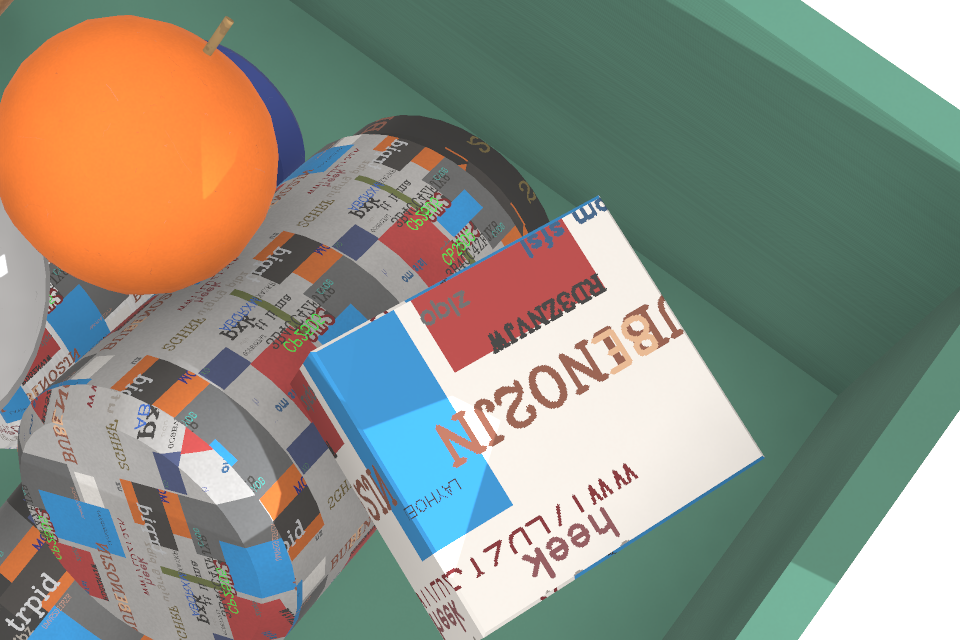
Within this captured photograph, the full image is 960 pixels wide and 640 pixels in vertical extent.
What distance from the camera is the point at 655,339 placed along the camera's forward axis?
0.428m

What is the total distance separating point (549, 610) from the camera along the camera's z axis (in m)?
0.589

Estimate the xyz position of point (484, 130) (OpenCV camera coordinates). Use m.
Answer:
(0.002, -0.065, 0.614)

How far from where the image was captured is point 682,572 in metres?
0.592

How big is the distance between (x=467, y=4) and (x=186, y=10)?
0.155 meters

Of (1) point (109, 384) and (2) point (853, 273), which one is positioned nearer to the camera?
(1) point (109, 384)

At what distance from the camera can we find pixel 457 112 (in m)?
0.617

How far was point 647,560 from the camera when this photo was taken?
0.593m

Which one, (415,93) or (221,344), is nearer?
(221,344)

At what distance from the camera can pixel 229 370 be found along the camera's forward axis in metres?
0.428

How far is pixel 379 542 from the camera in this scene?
1.947 ft

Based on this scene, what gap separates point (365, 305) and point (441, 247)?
3.3 centimetres

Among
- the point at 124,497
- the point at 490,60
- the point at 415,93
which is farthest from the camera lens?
the point at 415,93

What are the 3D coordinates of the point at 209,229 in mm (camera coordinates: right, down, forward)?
(-64, -22, 426)

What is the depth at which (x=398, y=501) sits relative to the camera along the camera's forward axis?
1.321 ft

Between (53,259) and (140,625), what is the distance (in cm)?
10.0

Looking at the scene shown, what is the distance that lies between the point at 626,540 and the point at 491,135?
234mm
